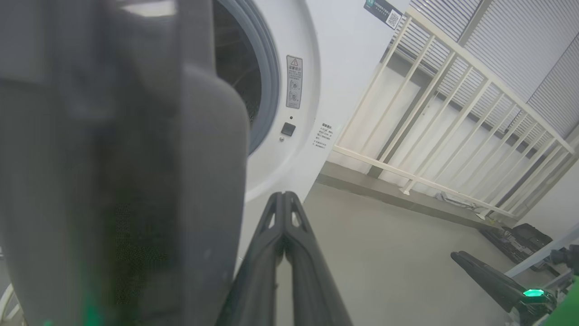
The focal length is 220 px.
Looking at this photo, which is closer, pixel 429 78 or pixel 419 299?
pixel 419 299

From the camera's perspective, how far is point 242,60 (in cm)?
35.0

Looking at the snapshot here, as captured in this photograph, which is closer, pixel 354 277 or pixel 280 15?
pixel 280 15

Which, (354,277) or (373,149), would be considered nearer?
(354,277)

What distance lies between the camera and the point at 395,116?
1340 millimetres

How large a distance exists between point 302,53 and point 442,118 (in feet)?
4.641

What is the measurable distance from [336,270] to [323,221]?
9.22 inches

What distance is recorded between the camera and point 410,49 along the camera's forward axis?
1.156 meters

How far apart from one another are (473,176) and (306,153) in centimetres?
187.3

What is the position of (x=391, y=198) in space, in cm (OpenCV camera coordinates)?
(65.2, 25.8, 141.4)

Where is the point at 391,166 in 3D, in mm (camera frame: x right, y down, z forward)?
(701, 61, 1508)

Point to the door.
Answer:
(113, 181)

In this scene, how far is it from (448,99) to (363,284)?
46.03 inches

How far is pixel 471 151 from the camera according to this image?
155.3 centimetres

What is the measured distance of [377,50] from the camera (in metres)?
0.334

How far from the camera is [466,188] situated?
5.623 ft

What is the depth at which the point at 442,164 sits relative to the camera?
61.38 inches

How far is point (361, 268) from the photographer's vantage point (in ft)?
2.669
